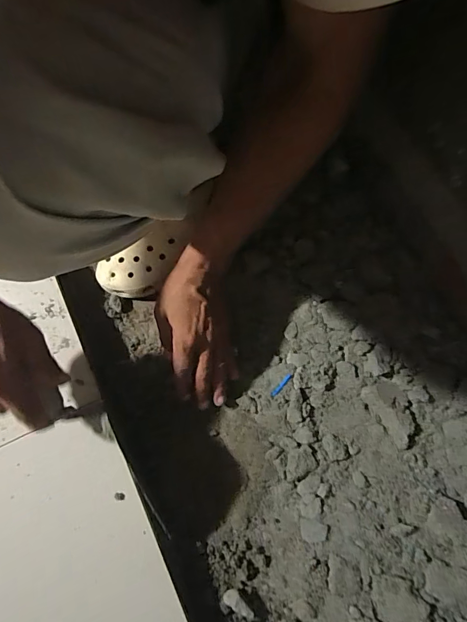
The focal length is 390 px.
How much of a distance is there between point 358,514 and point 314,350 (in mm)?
197

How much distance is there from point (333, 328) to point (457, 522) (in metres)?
0.26

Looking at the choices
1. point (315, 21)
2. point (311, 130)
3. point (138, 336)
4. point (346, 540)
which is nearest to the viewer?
point (315, 21)

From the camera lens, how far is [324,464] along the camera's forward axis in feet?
1.54

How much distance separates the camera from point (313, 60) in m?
0.27

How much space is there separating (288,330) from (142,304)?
20.3 centimetres

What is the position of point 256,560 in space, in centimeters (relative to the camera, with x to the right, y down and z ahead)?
(2.6, 29.1, 45.3)

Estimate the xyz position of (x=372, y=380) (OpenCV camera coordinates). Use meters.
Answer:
(0.175, 0.087, 0.487)

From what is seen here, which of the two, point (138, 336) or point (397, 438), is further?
point (138, 336)

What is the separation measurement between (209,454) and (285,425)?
0.337ft

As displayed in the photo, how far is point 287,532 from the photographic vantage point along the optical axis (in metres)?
0.46

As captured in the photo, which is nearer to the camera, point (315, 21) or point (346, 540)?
point (315, 21)

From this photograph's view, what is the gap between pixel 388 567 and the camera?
0.44 meters

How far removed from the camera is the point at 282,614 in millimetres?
443

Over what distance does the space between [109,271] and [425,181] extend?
0.38 metres

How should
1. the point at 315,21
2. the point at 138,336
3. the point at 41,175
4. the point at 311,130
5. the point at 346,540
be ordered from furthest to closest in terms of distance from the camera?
the point at 138,336
the point at 346,540
the point at 311,130
the point at 315,21
the point at 41,175

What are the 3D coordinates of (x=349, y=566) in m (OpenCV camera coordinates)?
(0.132, 0.290, 0.442)

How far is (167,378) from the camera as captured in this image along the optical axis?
517mm

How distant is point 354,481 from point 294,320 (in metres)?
0.21

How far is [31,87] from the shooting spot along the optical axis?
0.13 m

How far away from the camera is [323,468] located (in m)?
0.47

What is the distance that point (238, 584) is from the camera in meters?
0.45
